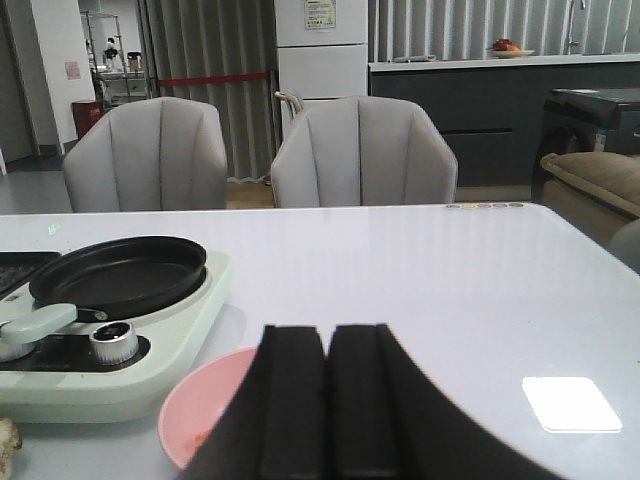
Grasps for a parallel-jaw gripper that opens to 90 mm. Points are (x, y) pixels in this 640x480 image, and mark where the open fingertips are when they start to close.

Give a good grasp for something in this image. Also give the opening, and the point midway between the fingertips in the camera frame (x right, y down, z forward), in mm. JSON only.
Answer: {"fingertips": [[76, 359], [151, 340]], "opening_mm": 55, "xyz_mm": [-158, 95, 387]}

